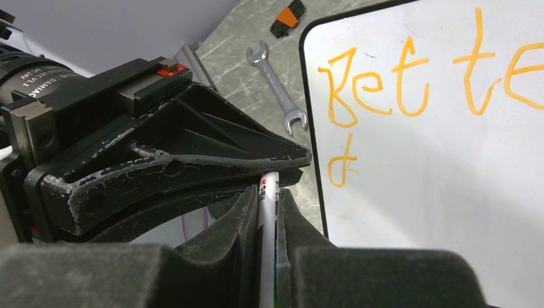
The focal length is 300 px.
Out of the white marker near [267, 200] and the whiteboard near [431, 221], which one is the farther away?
whiteboard
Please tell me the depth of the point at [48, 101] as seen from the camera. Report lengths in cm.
11.1
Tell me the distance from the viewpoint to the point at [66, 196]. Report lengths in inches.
3.9
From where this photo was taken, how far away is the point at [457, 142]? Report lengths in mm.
256
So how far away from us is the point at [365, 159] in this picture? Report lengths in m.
0.307
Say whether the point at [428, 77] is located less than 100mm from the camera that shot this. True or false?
False.
